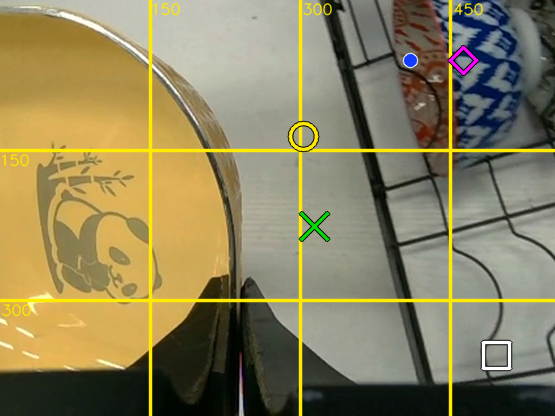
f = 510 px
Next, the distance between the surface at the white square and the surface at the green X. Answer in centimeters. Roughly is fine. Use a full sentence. The estimated distance from the surface at the green X to the surface at the white square is 14 centimetres.
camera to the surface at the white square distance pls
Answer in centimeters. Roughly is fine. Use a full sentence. The distance between the lens and the surface at the white square is 32 centimetres.
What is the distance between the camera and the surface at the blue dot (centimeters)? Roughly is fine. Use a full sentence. Along the camera's viewing axis, the surface at the blue dot is 35 centimetres out.
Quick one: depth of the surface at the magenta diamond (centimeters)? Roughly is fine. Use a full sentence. The range from the camera to the surface at the magenta diamond is 25 centimetres.
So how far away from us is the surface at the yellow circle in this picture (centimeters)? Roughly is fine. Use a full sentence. The surface at the yellow circle sits 38 centimetres from the camera.
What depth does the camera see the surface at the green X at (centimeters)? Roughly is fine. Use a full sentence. Judging by eye, the surface at the green X is 37 centimetres from the camera.
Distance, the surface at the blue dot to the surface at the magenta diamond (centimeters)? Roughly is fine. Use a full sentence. Measured in 3D, the distance from the surface at the blue dot to the surface at the magenta diamond is 11 centimetres.
